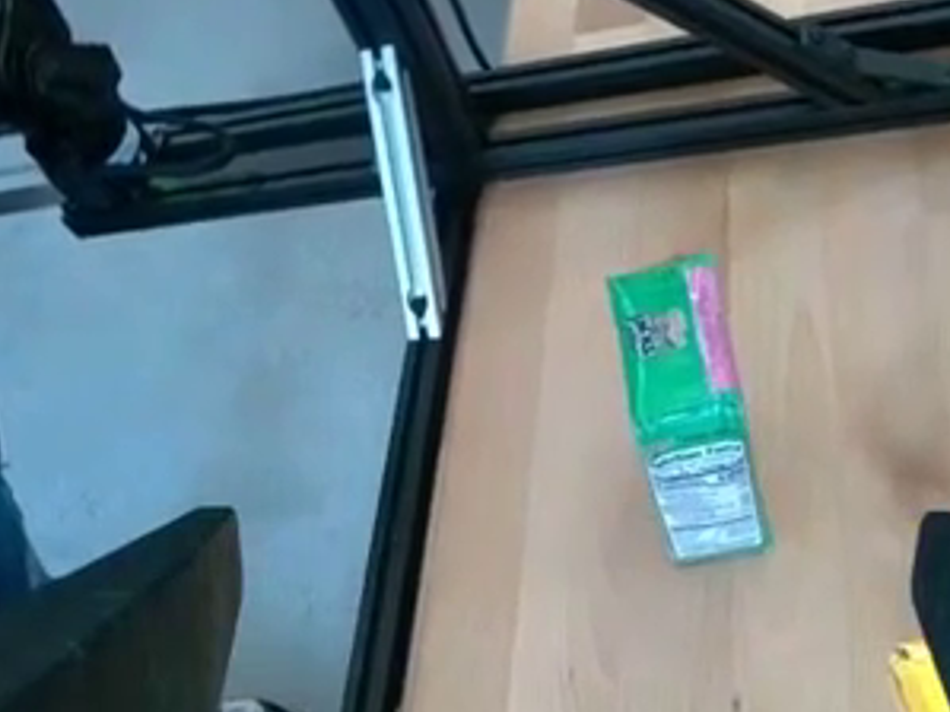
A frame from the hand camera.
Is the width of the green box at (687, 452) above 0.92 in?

Yes

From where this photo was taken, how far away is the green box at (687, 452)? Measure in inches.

14.2

